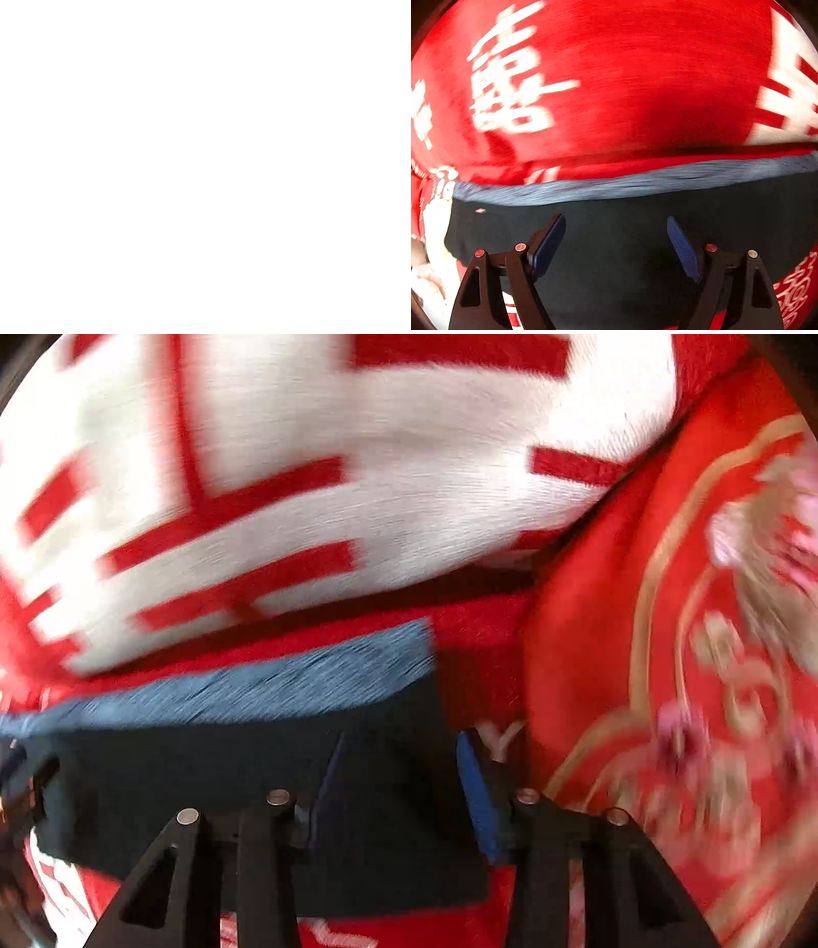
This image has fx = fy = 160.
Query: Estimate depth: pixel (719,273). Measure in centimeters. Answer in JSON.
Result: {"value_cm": 4.9}
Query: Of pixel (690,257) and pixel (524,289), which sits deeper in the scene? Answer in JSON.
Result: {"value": "pixel (690,257)"}
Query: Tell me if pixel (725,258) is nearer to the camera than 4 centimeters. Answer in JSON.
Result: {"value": false}
